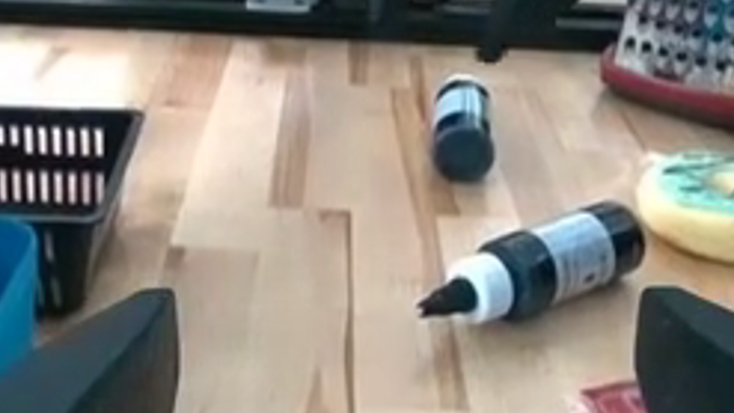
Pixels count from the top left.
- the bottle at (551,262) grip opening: 3.4cm
